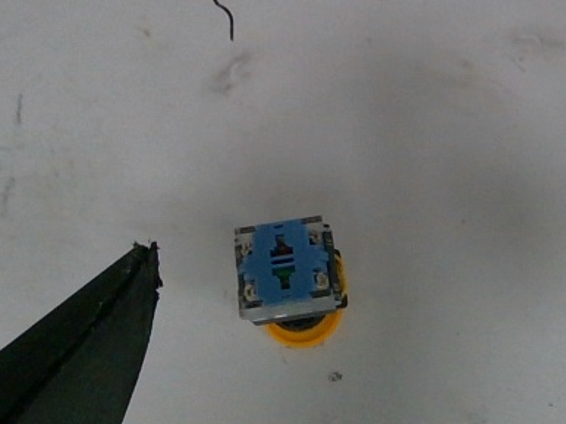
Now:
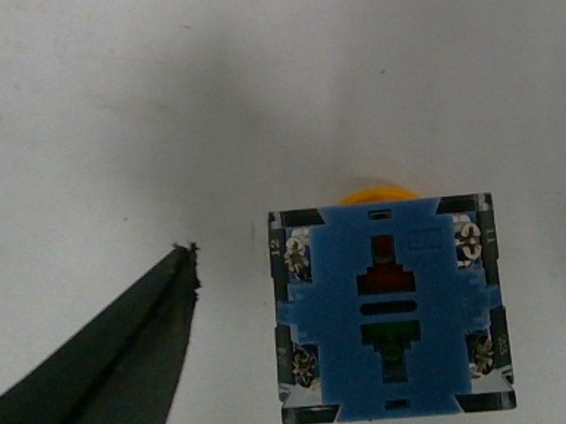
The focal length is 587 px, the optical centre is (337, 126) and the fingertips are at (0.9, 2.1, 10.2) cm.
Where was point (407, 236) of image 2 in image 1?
[289, 233]
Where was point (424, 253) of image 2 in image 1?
[296, 239]
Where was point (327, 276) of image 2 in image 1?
[258, 251]
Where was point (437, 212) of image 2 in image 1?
[301, 223]
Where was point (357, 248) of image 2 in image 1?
[269, 239]
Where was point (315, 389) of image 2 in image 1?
[253, 295]
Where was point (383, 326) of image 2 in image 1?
[280, 268]
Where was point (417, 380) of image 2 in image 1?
[293, 287]
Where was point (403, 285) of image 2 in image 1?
[288, 252]
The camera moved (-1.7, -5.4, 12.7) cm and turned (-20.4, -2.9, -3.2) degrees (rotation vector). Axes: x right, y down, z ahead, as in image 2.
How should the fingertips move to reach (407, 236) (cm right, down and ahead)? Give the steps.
Match in image 1: (289, 233)
Lens distortion: small
Without the rotation = (289, 233) rotated by (20.4, 2.9, 3.2) degrees = (319, 20)
Shift in y = 20 - 236 = -216 px
Pixels from centre = 20 - 126 = -106 px
Depth = (focal length * move down - pixels from centre * move ahead) / shift = (587 * (-5.4) - (-106) * 12.7) / (-216) = (-3169.8 - (-1346.2)) / (-216) = -1823.6 / (-216) = 8.4 cm
Right of the camera = (x - centre x) * depth / focal length = (407 - 337) * 8.4 / 587 = 1.0 cm
Down from the camera = (y - centre y) * depth / focal length = (236 - 126) * 8.4 / 587 = 1.6 cm
From the fingertips = (right, down, depth) - fingertips = (1.0, 1.6, 8.4) - (0.9, 2.1, 10.2) = (0.1, -0.5, -1.8) cm
Is that point where the fingertips would close? maybe
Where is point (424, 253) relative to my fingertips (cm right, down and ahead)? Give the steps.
Match in image 1: (296, 239)
Lens distortion: small
Without the rotation = (296, 239) rotated by (20.4, 2.9, 3.2) degrees = (326, 26)
Shift in y = 26 - 253 = -227 px
Pixels from centre = 26 - 126 = -100 px
Depth = (focal length * move down - pixels from centre * move ahead) / shift = (587 * (-5.4) - (-100) * 12.7) / (-227) = (-3169.8 - (-1270)) / (-227) = -1899.8 / (-227) = 8.4 cm
Right of the camera = (x - centre x) * depth / focal length = (424 - 337) * 8.4 / 587 = 1.2 cm
Down from the camera = (y - centre y) * depth / focal length = (253 - 126) * 8.4 / 587 = 1.8 cm
From the fingertips = (right, down, depth) - fingertips = (1.2, 1.8, 8.4) - (0.9, 2.1, 10.2) = (0.3, -0.3, -1.8) cm
Is that point where the fingertips would close? maybe
